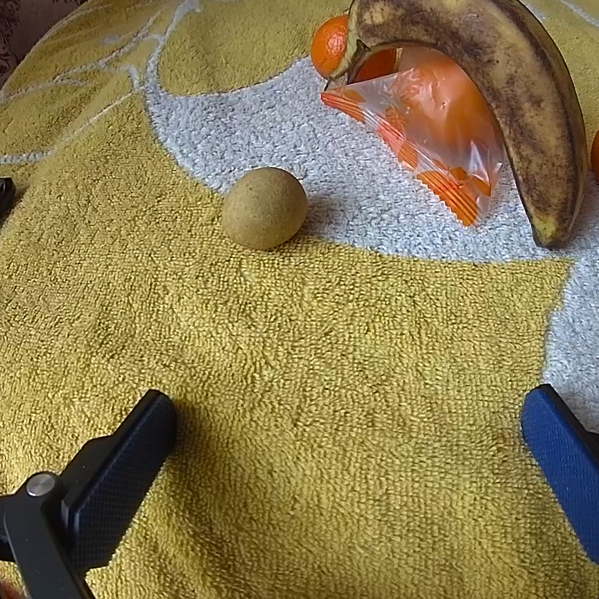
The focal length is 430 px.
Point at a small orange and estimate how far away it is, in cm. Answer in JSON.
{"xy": [329, 43], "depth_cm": 17.5}
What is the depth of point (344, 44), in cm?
17.0
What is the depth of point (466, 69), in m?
0.121
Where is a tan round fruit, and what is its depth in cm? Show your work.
Position in the image: (265, 207)
Edge pixels: (232, 240), (295, 177)
Apparent size = sqrt((295 - 232)^2 + (240 - 177)^2) = 89 px
Physical size ≈ 2.9 cm
Distance = focal length * physical size / apparent size = 430 * 2.9 / 89 = 14.0 cm
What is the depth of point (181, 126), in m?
0.184
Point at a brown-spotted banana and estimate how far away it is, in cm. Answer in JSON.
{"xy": [499, 71], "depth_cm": 11.0}
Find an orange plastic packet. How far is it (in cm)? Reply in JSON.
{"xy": [437, 126], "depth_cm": 14.1}
